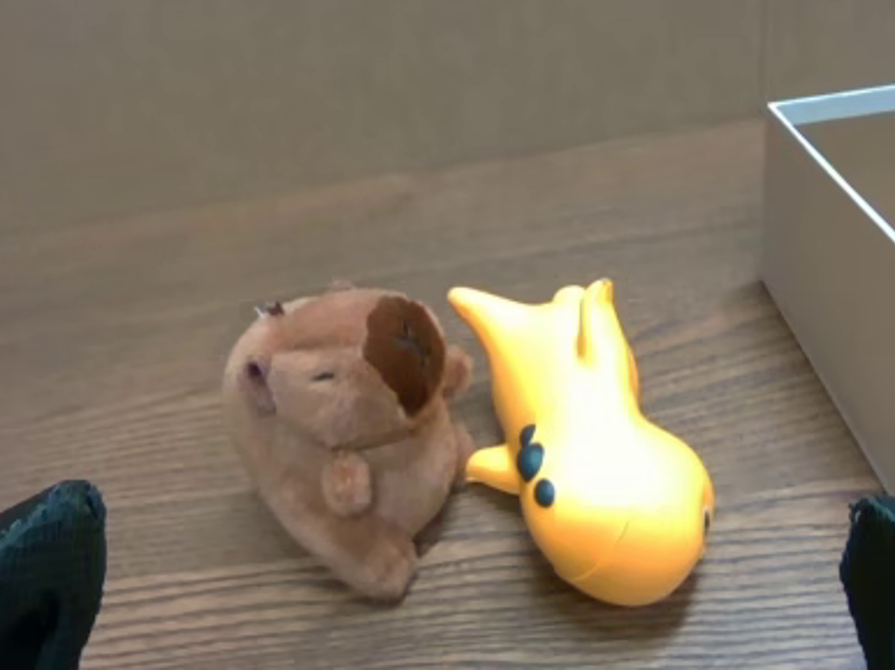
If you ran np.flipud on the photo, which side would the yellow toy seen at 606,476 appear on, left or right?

Right

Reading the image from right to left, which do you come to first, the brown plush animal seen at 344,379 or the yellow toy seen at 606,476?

The yellow toy

